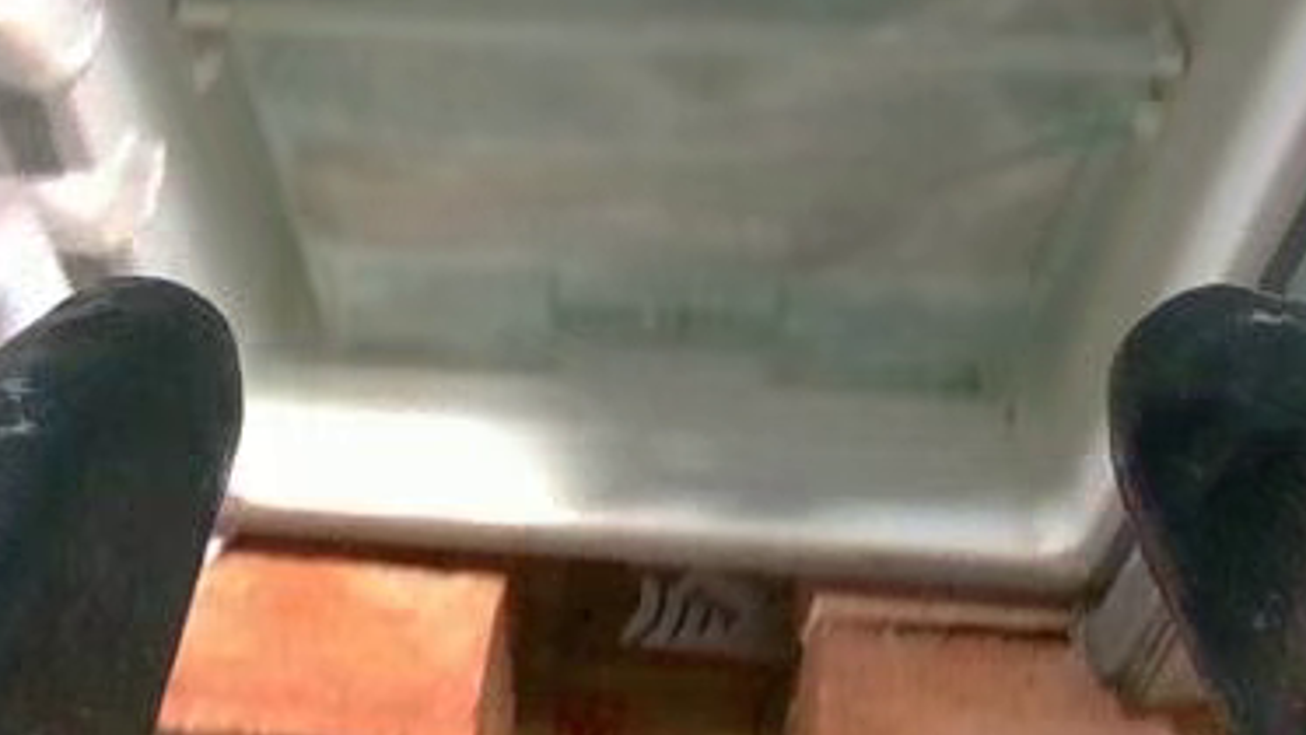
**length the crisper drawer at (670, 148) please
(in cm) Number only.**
33.8

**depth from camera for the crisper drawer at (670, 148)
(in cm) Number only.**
58.2

